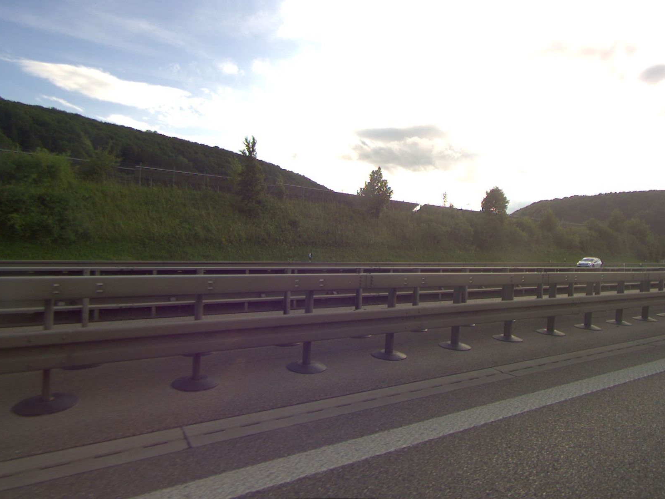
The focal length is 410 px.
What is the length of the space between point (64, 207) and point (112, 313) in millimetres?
23009

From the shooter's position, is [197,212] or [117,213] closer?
[117,213]

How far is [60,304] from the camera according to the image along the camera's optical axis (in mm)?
4916

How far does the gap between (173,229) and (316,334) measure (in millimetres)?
26156

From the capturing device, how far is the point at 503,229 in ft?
179

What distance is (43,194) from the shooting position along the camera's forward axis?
2395cm

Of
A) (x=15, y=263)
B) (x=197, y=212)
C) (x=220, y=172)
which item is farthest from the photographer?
(x=220, y=172)

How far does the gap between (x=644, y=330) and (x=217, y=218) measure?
92.5 feet

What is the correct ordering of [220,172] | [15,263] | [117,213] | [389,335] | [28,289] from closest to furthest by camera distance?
[28,289] < [15,263] < [389,335] < [117,213] < [220,172]

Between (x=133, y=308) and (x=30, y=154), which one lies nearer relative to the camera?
(x=133, y=308)

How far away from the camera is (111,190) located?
2979 centimetres

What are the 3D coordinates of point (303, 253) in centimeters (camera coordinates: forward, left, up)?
(3253, 233, -32)

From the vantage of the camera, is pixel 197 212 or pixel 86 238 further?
pixel 197 212

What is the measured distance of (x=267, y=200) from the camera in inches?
1462

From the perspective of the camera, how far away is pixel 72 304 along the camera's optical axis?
496 centimetres

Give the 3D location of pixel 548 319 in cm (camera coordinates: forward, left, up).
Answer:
(782, -415, -130)

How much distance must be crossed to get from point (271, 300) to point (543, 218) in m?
73.1

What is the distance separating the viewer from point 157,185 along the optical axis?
107ft

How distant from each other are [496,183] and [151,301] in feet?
193

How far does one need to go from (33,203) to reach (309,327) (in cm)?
2484

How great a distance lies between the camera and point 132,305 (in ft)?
17.8

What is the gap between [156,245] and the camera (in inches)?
1065

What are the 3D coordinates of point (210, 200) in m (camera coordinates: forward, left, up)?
(33.68, 9.96, 3.84)
